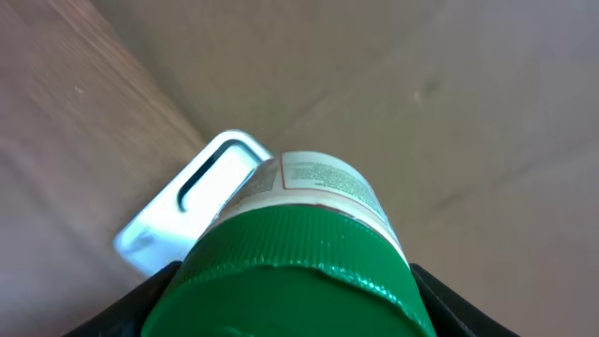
### What distance separates point <89, 293> from the green-capped bottle at <318, 178>?
21.4 centimetres.

### What's the z-distance of the green-capped bottle at <318, 178> from the camera?
9.4 centimetres.

### Measure the straight-line distance from the scanner at <178, 225> to point <527, 101>.
26.7 centimetres.

### What's the distance between point <392, 129> and point <441, 279>?
16.7 centimetres.

### Let me check the distance from point <405, 141> to point <207, 95>.
22.5 centimetres.

### How far into the scene is the scanner at <178, 225>, counting from the camera?
21.8 centimetres.

